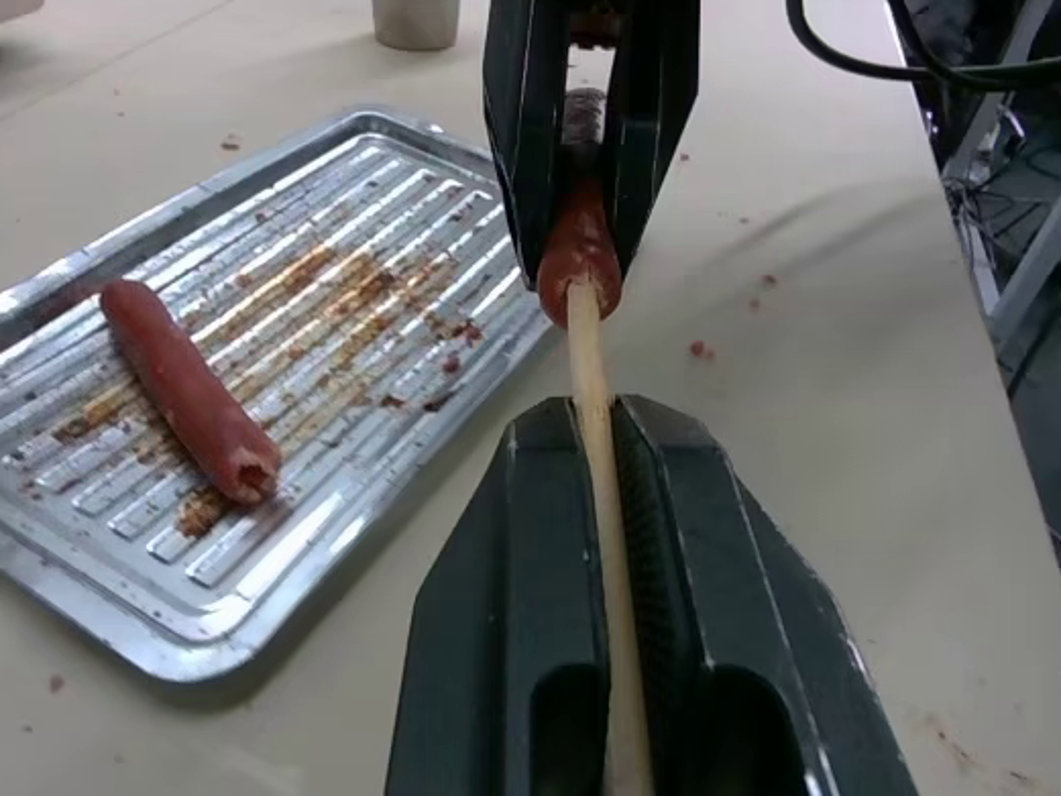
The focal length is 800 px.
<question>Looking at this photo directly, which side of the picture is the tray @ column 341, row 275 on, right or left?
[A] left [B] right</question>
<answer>A</answer>
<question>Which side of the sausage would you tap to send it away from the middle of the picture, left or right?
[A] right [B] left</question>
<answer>A</answer>
